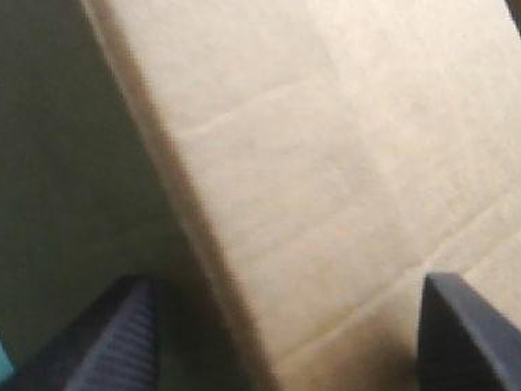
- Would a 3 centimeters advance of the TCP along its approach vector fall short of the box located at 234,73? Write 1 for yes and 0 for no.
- 0
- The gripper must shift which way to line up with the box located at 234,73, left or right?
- left
